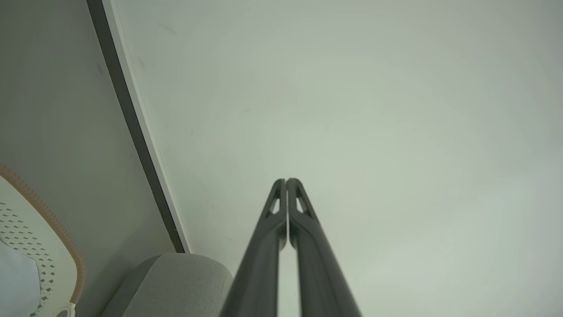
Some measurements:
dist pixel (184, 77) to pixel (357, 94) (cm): 48.0
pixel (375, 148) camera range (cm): 67.5
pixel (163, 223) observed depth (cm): 86.2
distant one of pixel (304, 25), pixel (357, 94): pixel (357, 94)
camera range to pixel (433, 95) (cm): 58.3
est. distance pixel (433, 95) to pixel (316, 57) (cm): 34.6
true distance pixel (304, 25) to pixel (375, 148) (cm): 40.8
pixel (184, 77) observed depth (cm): 58.1
